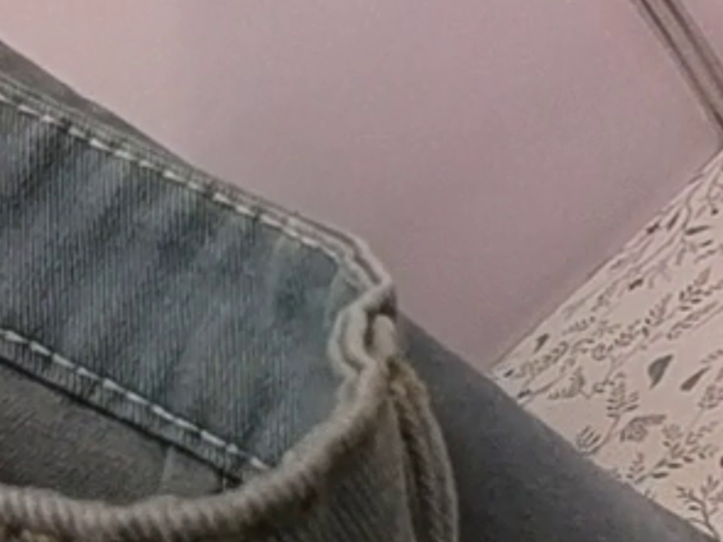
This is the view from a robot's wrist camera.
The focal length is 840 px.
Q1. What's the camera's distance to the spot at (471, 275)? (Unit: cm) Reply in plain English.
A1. Maybe 72.2 centimetres.

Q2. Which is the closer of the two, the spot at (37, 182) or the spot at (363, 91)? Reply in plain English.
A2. The spot at (37, 182) is in front.

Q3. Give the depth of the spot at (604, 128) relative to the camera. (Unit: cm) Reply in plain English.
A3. It's roughly 75.6 centimetres from the lens.

